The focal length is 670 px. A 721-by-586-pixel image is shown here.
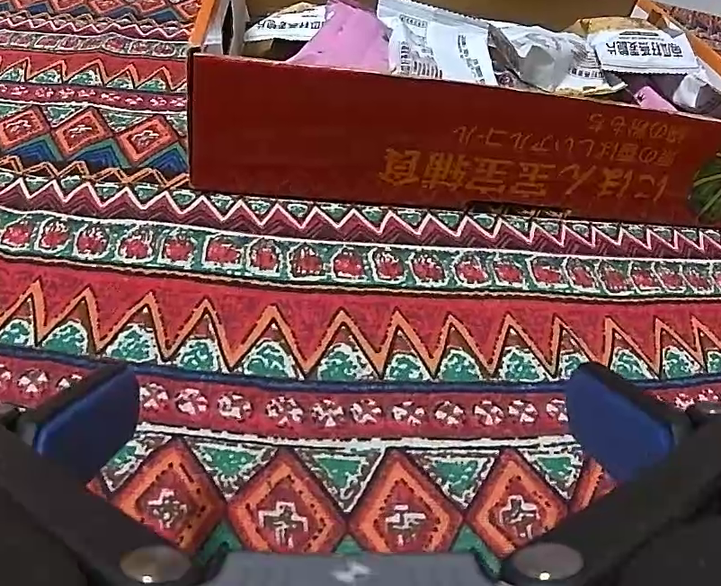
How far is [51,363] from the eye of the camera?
0.215m

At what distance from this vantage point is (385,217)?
0.311m

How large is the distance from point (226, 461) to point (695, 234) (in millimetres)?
282

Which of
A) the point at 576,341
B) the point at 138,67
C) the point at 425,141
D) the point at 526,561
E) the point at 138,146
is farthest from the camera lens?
the point at 138,67

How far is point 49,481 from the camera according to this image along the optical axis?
7.5 cm

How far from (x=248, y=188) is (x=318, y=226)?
1.49 inches

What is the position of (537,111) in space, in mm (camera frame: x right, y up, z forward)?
(79, 79, 283)

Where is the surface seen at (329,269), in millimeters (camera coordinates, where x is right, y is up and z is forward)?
(-13, 10, 278)

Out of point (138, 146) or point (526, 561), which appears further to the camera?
point (138, 146)

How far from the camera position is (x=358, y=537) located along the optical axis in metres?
0.189

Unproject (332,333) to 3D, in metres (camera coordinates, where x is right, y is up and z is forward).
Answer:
(-0.011, -0.015, 0.251)

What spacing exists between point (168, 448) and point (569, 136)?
0.716ft

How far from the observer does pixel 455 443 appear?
0.723ft

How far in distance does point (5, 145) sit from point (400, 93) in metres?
0.202

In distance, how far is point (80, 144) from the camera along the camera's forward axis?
31.8 cm

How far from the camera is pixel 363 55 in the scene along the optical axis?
11.80 inches

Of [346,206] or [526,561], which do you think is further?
[346,206]

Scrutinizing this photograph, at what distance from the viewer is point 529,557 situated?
65 mm

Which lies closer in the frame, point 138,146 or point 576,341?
point 576,341

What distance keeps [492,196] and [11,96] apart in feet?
0.912

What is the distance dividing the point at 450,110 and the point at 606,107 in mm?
74

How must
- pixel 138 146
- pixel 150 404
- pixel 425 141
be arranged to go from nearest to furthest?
1. pixel 150 404
2. pixel 425 141
3. pixel 138 146

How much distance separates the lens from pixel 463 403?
0.769ft
